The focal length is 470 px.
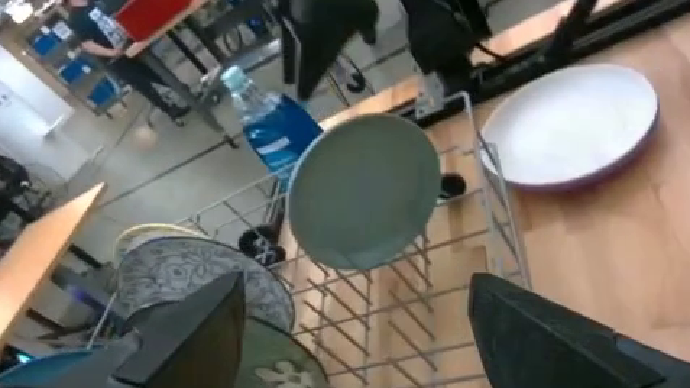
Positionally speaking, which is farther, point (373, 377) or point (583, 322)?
point (373, 377)

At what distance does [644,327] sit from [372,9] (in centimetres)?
34.9

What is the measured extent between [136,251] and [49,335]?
3034 millimetres

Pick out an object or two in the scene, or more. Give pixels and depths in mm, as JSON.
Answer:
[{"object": "person", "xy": [83, 10], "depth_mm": 3688}]

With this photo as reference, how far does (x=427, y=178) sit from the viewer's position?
53.7 centimetres

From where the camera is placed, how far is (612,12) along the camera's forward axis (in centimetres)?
67.0

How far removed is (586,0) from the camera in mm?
624

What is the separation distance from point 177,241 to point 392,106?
0.516 meters

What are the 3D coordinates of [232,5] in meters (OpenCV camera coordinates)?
(-0.794, -1.317, 3.267)

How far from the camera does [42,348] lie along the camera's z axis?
288.6 centimetres

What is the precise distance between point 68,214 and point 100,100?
133.35 inches

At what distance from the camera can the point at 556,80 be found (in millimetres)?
645

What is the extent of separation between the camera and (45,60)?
15.110ft

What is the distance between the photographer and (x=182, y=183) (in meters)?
3.620

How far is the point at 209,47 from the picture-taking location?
3540mm

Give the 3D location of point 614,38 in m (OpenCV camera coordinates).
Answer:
(0.359, -0.208, 0.653)

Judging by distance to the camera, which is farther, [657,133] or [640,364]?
[657,133]

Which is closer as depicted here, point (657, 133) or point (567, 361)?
point (567, 361)
